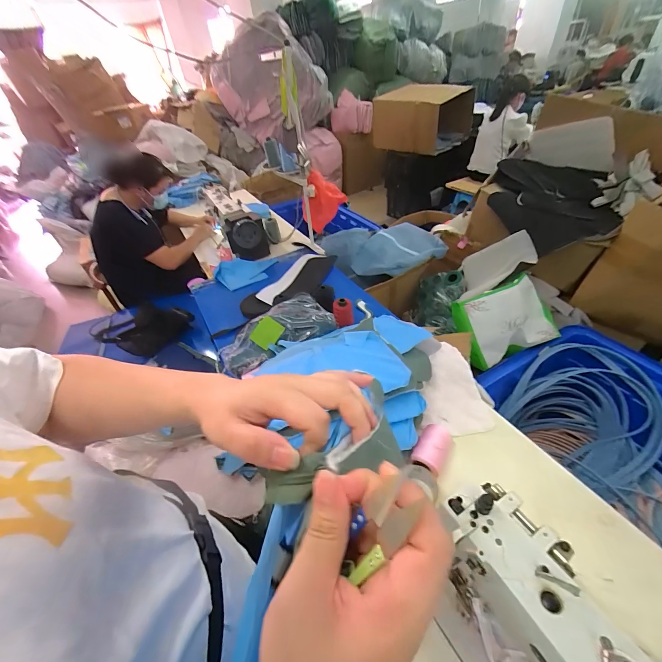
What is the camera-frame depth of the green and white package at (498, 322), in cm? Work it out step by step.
Opposite edges: (458, 332), (539, 297)
Actual size parallel to the image plane: about 30.2 cm
Size in pixels = sqrt((539 - 458)^2 + (332 - 297)^2) = 88 px
Focal length: about 310 px
Depth = focal length * actual size / size in pixels = 310 * 30.2 / 88 = 106.4 cm
